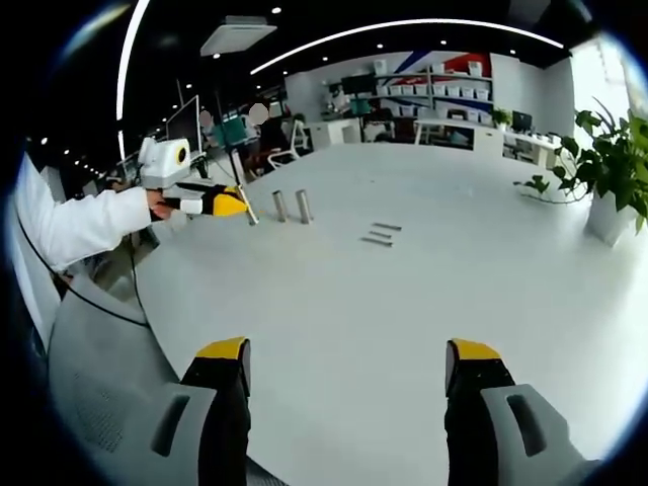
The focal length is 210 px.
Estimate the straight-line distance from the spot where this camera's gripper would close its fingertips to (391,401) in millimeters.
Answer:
89

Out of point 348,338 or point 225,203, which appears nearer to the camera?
point 348,338

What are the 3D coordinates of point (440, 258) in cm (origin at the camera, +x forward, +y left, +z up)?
(28.5, -15.0, -1.6)

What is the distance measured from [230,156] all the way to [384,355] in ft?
6.865

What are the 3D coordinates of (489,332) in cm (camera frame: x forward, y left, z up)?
(17.7, -16.6, -9.3)

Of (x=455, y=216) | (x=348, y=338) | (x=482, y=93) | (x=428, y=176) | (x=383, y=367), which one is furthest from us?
(x=482, y=93)

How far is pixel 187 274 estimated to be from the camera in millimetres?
343

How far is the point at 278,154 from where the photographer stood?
2095 mm

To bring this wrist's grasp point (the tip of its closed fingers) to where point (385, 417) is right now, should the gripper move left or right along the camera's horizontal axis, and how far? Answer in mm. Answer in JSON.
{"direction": "right", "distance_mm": 37}

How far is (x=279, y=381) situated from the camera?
178 mm

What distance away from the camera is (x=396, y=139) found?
4.191m

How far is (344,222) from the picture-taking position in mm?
404

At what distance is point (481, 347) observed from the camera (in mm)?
65

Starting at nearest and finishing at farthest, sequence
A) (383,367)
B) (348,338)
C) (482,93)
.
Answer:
(383,367) < (348,338) < (482,93)

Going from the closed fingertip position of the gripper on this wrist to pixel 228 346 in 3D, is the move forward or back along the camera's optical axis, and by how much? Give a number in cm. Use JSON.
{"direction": "back", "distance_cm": 5.6}

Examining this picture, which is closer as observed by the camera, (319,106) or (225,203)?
(225,203)

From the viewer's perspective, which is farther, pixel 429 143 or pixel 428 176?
pixel 429 143

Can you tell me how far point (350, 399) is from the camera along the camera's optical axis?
0.514ft

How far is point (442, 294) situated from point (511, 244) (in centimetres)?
18.6

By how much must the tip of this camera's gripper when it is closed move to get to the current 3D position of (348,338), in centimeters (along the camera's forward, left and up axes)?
(8.6, -0.8, -3.4)

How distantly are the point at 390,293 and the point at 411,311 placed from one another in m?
0.037

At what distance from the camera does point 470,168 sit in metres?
0.597

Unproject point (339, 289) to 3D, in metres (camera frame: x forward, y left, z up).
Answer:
(0.271, -0.003, -0.053)

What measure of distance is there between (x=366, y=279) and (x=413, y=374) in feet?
0.453

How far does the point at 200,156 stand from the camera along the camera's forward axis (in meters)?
0.621

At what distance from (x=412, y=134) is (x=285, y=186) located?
15.497 feet

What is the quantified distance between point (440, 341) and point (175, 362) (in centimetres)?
32.4
